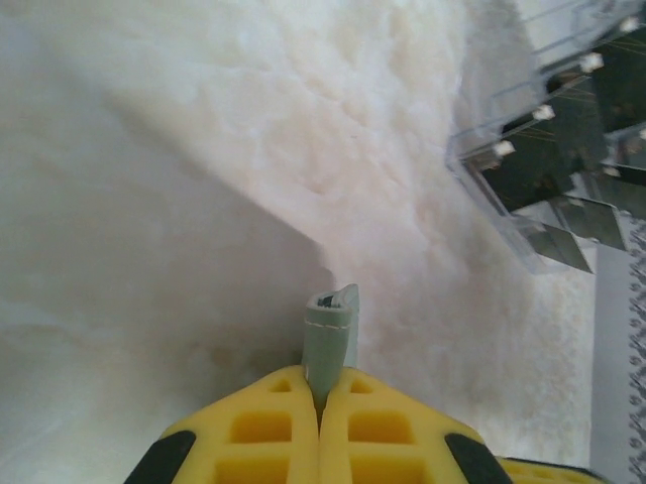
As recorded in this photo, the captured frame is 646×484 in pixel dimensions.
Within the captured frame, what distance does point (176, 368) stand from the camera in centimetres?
11.9

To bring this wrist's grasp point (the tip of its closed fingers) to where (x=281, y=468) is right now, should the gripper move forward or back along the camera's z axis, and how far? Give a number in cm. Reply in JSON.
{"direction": "back", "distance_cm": 3.7}

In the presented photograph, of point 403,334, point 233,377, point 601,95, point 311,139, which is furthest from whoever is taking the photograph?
point 601,95

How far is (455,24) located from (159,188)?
250 mm

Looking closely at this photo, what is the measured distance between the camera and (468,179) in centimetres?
27.1

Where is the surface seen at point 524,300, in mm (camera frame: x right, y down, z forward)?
(188, 50, 357)

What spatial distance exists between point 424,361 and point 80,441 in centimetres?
17.6

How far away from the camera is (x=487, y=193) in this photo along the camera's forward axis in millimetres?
283

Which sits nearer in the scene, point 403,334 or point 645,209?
point 403,334

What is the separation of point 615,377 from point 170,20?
2.484 ft

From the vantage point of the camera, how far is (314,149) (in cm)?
16.6

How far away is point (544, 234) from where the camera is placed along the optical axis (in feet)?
1.030

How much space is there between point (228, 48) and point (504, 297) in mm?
282

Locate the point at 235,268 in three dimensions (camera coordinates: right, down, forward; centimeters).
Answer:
(-2.8, 0.8, 13.6)

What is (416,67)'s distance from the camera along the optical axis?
0.230 meters

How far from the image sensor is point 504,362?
316mm

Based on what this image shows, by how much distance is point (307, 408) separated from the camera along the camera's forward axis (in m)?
0.071

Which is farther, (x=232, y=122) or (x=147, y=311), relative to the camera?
(x=232, y=122)

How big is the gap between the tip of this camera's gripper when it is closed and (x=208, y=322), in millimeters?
50

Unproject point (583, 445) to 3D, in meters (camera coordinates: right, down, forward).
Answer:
(0.353, 0.264, 0.517)

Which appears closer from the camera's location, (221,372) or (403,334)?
(221,372)

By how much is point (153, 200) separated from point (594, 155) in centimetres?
29.4

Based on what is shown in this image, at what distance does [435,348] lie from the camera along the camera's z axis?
0.773 ft

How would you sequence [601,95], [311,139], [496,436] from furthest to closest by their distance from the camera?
[496,436], [601,95], [311,139]

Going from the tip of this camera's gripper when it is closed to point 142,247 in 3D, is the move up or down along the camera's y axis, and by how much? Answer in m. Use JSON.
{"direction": "up", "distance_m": 0.034}

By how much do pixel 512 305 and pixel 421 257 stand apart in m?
0.157

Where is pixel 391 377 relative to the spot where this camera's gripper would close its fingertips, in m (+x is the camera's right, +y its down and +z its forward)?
(0.037, 0.033, 0.107)
